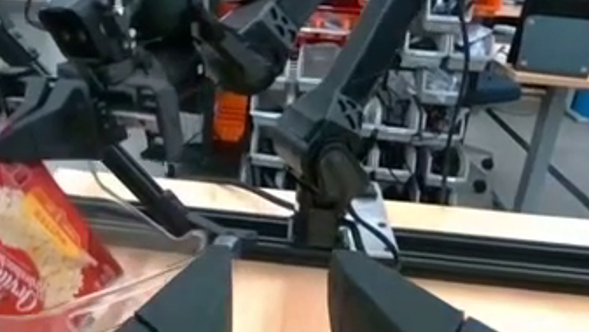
red snack packet visible:
Yes
distance from camera to point <4, 35>:
0.50 meters
point <318, 212> distance to camera:
0.59 meters
